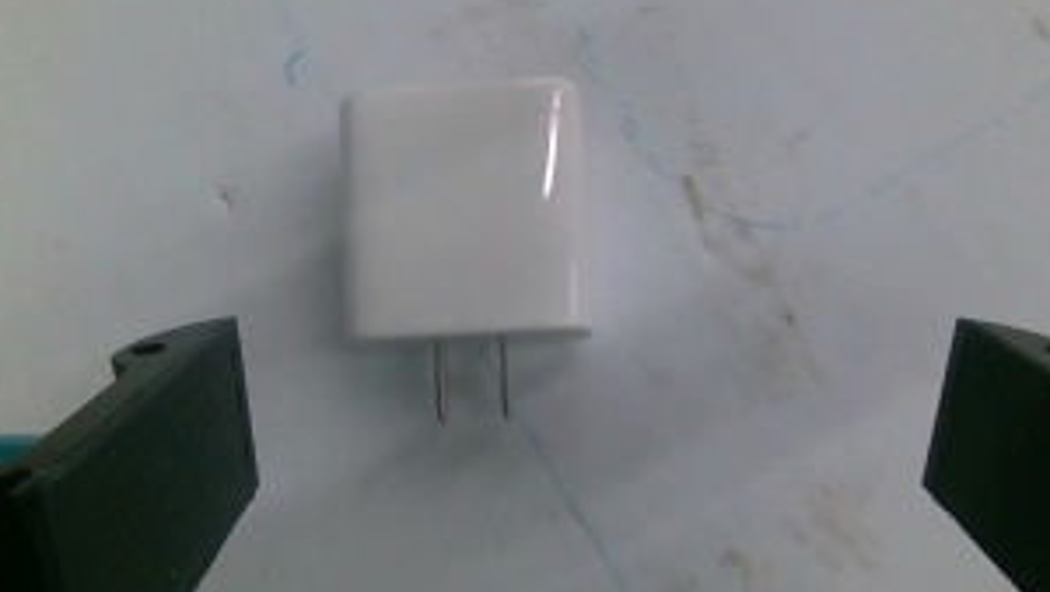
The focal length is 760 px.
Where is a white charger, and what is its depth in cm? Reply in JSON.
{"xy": [467, 215], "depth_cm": 14.1}
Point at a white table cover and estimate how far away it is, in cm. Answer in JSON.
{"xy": [918, 117], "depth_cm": 16.6}
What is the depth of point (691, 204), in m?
0.166
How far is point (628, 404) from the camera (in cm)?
16.2
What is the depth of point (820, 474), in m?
0.159
